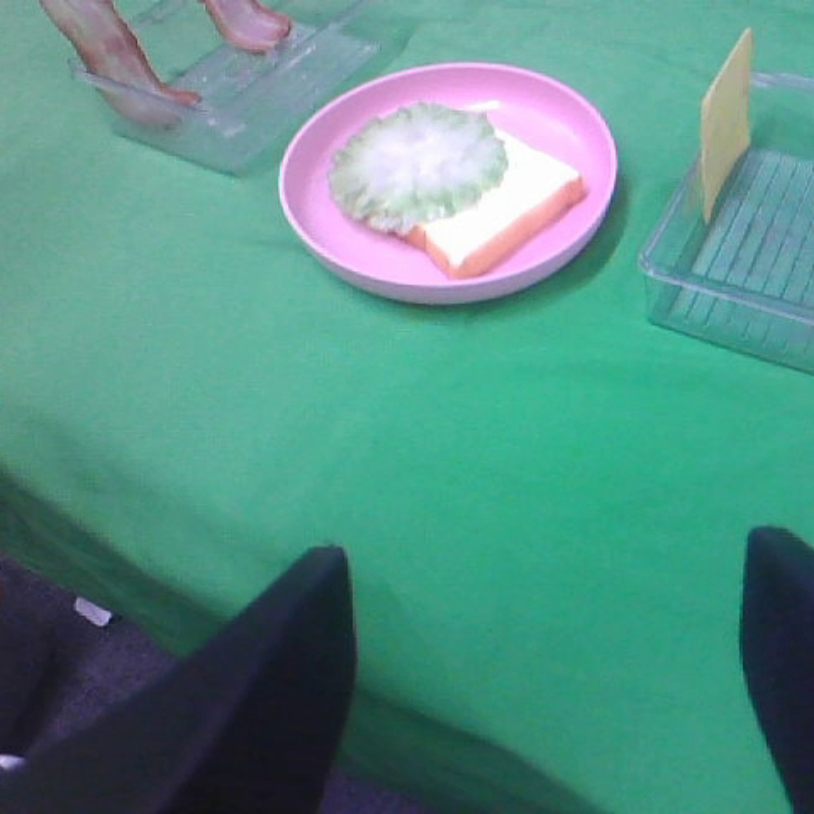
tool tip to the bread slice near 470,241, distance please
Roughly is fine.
38 cm
